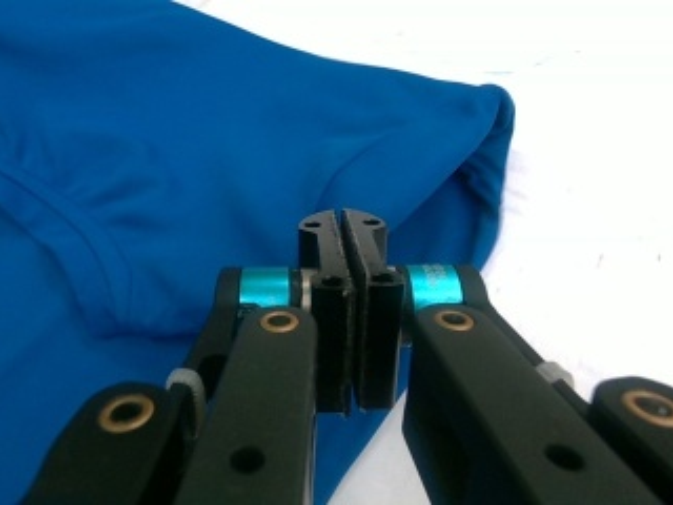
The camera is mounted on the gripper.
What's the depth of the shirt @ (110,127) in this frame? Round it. roughly 20 cm
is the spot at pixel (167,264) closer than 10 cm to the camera no
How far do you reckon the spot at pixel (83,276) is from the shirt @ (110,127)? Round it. roughly 9 cm
